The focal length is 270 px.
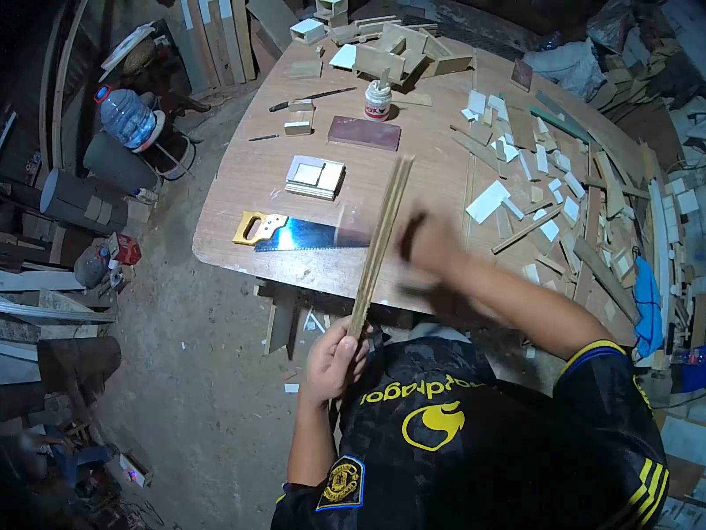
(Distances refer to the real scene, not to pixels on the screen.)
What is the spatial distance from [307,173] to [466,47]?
99.9 centimetres

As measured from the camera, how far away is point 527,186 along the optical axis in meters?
0.747

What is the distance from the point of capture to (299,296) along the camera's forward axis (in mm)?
1431

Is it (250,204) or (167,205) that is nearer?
(250,204)

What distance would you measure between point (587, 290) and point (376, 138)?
887 millimetres

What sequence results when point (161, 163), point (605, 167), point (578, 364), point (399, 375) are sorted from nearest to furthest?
point (578, 364) → point (399, 375) → point (605, 167) → point (161, 163)

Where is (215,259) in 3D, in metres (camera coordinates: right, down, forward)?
(-0.409, -0.019, 0.731)

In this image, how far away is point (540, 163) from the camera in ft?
2.456

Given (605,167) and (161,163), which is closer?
(605,167)

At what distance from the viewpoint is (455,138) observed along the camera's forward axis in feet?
2.559

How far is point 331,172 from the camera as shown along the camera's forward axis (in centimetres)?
72.1

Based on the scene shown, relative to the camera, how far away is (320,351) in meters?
0.317

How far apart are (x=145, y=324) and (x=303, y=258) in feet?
5.226

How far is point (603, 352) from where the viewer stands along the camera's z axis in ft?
0.691

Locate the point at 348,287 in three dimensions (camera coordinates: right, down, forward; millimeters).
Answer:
(-12, 58, 712)

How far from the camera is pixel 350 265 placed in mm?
719

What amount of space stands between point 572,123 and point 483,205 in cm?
73.1

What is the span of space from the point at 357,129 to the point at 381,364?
66.8cm

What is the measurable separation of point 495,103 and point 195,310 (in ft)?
6.181

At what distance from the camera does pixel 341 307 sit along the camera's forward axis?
1.392 meters

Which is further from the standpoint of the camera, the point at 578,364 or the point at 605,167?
the point at 605,167

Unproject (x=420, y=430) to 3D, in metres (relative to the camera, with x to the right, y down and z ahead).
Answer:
(0.073, 0.191, 0.265)

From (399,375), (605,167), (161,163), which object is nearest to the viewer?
(399,375)
